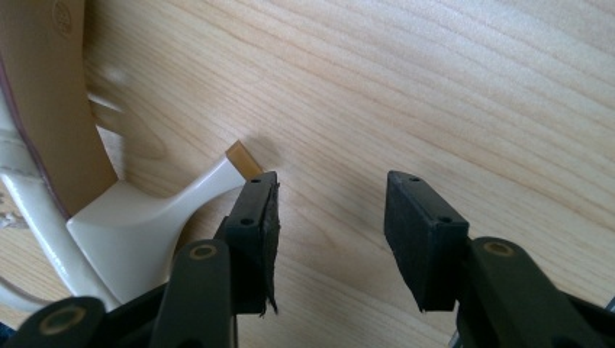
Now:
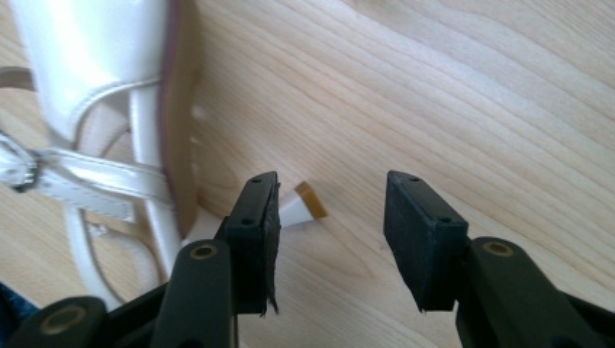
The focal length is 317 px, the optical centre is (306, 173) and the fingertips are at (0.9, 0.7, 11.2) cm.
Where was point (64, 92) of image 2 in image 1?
out of view
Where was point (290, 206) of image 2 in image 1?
[217, 170]
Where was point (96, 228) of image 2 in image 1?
[3, 218]
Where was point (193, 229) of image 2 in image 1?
[88, 206]
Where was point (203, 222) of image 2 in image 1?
[114, 199]
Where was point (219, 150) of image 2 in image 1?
[143, 115]
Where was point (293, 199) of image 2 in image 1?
[221, 162]
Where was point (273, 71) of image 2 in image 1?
[188, 11]
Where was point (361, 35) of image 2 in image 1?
out of view
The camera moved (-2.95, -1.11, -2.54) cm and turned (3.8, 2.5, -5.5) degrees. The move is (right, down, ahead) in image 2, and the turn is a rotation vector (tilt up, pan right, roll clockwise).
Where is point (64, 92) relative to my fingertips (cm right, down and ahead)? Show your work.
Same point in image 1: out of view, so can't triangulate
Estimated depth ≈ 9.0 cm
Right of the camera ≈ -7.0 cm
Down from the camera ≈ -2.4 cm
From the fingertips = (right, down, depth) - fingertips = (-7.0, -2.4, 9.0) - (0.9, 0.7, 11.2) = (-7.9, -3.1, -2.2) cm
Between the fingers? no
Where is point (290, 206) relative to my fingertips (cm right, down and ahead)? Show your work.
Same point in image 1: (217, 170)
Lens distortion: small
Without the rotation = (217, 170) rotated by (-3.8, -2.5, 5.5) degrees = (202, 182)
Shift in x = 202 - 290 = -88 px
Pixels from centre = 202 - 306 = -104 px
Depth = (focal length · move right - pixels from centre · move ahead) / shift = (317 · (-2.95) - (-104) · (-2.54)) / (-88) = (-935.15 - 264.16) / (-88) = -1199.31 / (-88) = 13.6 cm
Right of the camera = (x - centre x) · depth / focal length = (290 - 306) · 13.6 / 317 = -0.7 cm
Down from the camera = (y - centre y) · depth / focal length = (206 - 173) · 13.6 / 317 = 1.4 cm
From the fingertips = (right, down, depth) - fingertips = (-0.7, 1.4, 13.6) - (0.9, 0.7, 11.2) = (-1.6, 0.7, 2.4) cm
Between the fingers? no
